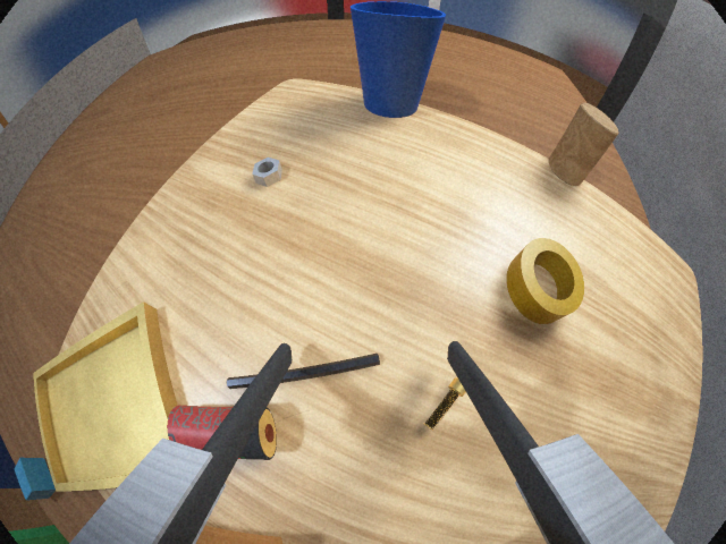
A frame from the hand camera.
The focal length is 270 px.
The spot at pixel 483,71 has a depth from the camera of 11.3 in.
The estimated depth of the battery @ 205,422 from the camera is 3.8 in.
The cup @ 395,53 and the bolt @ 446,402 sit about 9.0 in from each other.
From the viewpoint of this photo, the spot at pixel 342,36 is 13.3 in away.
